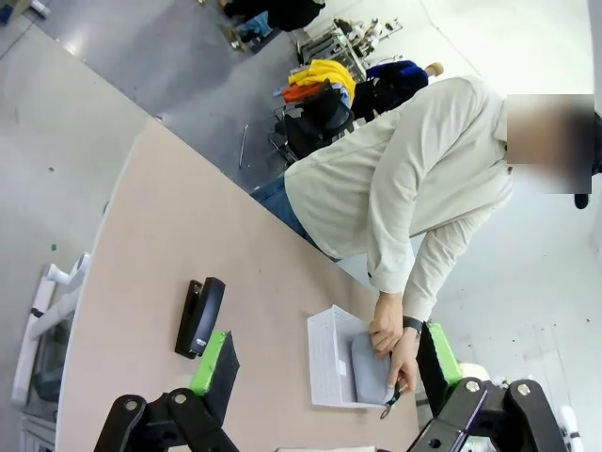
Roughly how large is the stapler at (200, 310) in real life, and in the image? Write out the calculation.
Physical size ~ 12.1 cm
Edge pixels: (189, 358), (209, 276)
Size in pixels = sqrt((209 - 189)**2 + (358 - 276)**2) = 84 px
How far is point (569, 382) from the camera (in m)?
2.45
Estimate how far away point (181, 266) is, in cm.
50.4
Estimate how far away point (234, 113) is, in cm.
258.9
